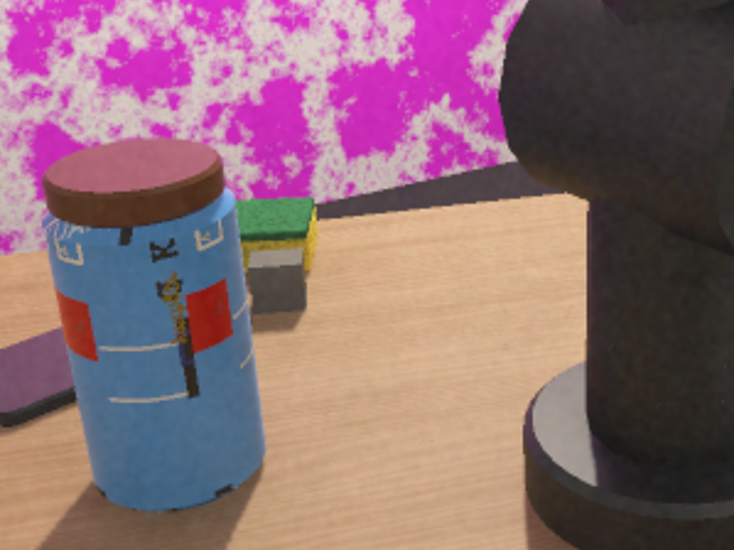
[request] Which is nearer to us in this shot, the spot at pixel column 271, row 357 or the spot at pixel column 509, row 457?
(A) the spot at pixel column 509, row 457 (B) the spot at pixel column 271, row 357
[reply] (A)
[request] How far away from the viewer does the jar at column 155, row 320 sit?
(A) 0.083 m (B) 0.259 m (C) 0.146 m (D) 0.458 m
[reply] (D)
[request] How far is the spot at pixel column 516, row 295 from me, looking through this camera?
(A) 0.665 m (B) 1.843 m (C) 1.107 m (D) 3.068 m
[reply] (A)
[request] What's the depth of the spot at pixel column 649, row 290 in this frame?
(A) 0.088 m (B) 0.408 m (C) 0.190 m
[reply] (B)
